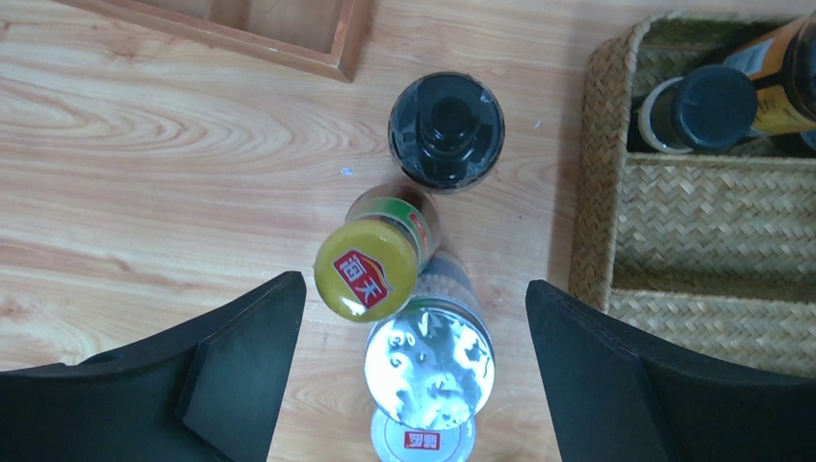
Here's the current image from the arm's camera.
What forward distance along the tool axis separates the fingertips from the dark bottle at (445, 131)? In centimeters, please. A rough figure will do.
8 centimeters
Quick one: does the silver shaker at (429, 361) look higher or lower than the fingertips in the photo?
lower
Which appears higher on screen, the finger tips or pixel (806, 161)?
pixel (806, 161)
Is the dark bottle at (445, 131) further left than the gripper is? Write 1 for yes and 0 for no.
0
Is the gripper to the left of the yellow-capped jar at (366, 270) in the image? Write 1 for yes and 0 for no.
0
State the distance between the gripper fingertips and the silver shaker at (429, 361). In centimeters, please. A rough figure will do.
4 centimeters
